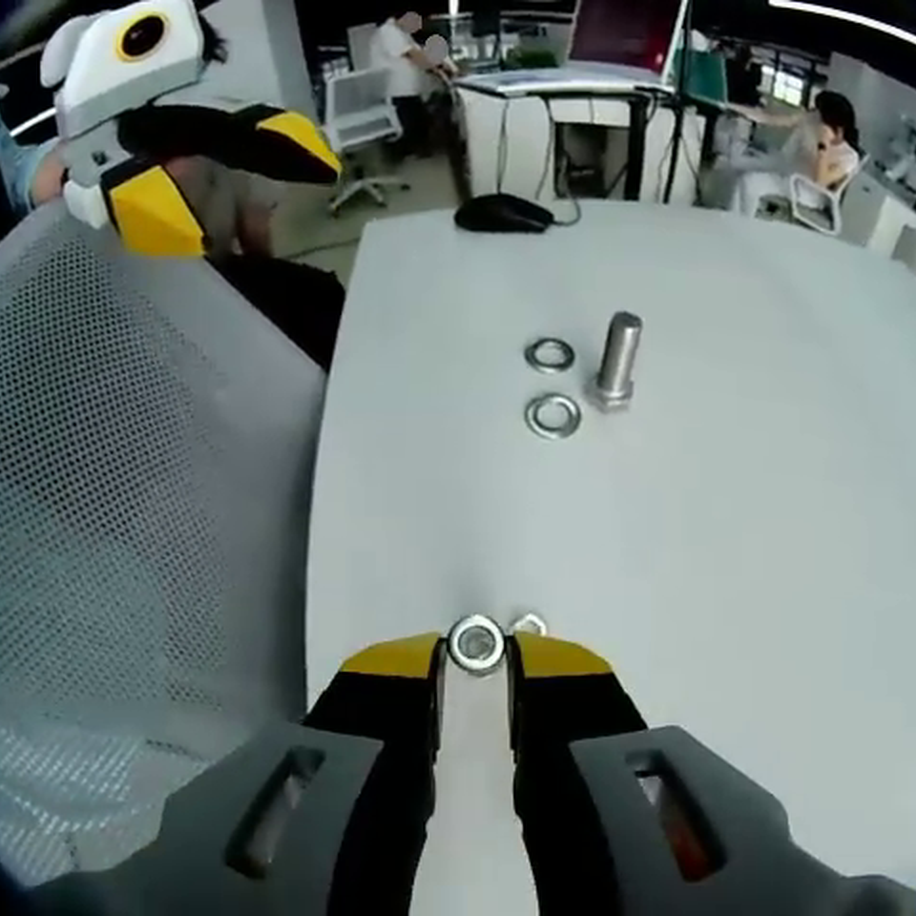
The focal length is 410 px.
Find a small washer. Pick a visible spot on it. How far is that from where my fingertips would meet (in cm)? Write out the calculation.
Where the fingertips would meet: at (499, 621), depth ≈ 12.8 cm
Small washer: at (548, 353), depth ≈ 28.2 cm
Ahead = object depth − fingertip depth = 28.2 − 12.8 = 15.4 cm
Right of the fingertips ≈ 4.9 cm
Down from the fingertips ≈ -12.9 cm
Straight-line distance = √(ahead² + right² + down²) = √(15.4² + 4.9² + (-12.9)²) = 20.7 cm
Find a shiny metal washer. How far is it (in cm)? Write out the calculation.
Position in the image: (554, 430)
Opposite edges: (525, 416), (581, 416)
Span in pixels = 581 − 525 = 56 px
Actual span ≈ 3.6 cm
Depth = focal length × actual span / span in pixels = 410 × 3.6 / 56 = 26.4 cm
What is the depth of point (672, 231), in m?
0.39
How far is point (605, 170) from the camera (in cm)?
182.5
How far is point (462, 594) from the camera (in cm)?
19.6
